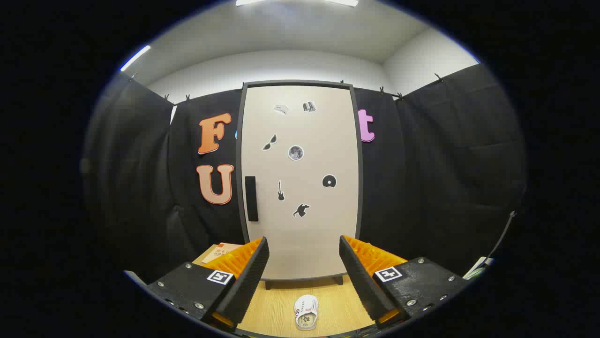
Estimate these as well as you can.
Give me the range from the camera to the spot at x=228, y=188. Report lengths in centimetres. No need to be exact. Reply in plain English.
The spot at x=228, y=188 appears at a camera distance of 89 centimetres.
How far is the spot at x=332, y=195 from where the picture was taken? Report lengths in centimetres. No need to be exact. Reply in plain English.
From the lens, the spot at x=332, y=195 is about 44 centimetres away.
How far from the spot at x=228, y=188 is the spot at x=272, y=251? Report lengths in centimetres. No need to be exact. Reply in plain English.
The spot at x=272, y=251 and the spot at x=228, y=188 sit about 62 centimetres from each other.
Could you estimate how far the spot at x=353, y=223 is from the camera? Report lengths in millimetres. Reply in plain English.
The spot at x=353, y=223 sits 452 millimetres from the camera.
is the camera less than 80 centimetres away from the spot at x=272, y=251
yep
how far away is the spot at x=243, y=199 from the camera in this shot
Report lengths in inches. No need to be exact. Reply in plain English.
Along the camera's viewing axis, the spot at x=243, y=199 is 17 inches out.
